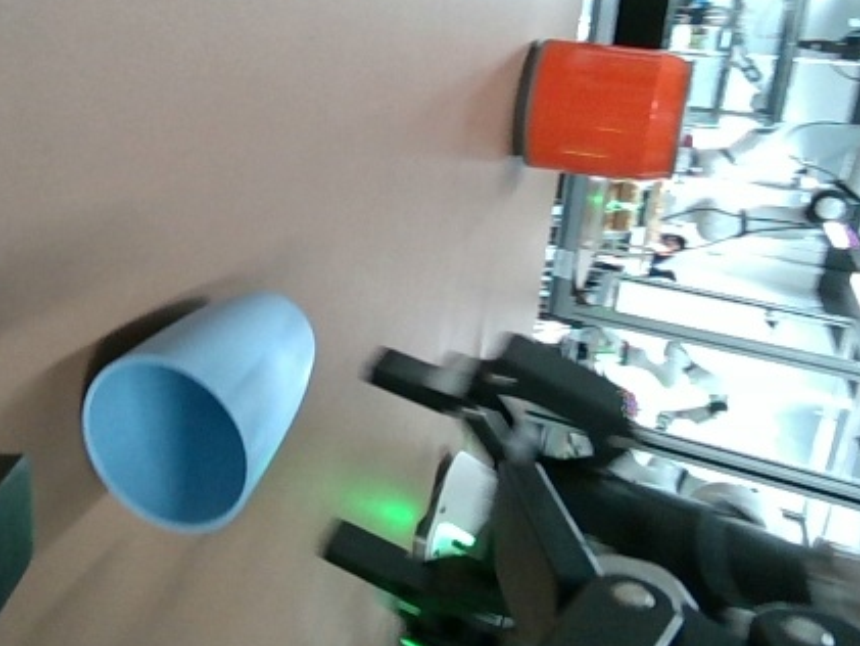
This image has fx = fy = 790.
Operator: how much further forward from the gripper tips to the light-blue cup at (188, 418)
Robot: Roughly 0.200 m.
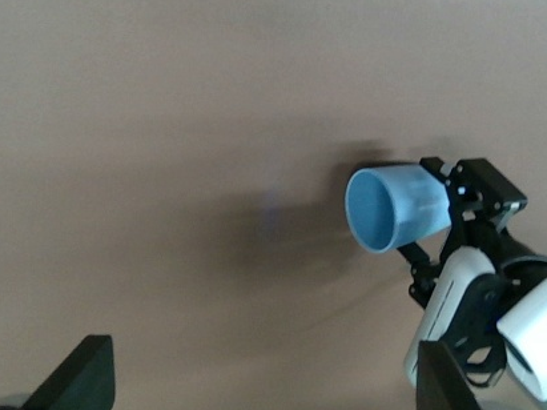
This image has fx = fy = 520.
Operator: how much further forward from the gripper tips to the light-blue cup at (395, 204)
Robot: Roughly 0.263 m.
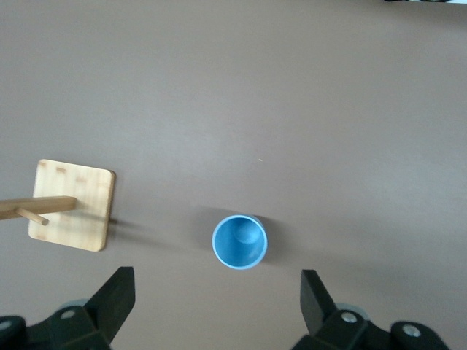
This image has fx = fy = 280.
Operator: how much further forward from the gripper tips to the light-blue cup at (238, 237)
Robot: Roughly 0.337 m.
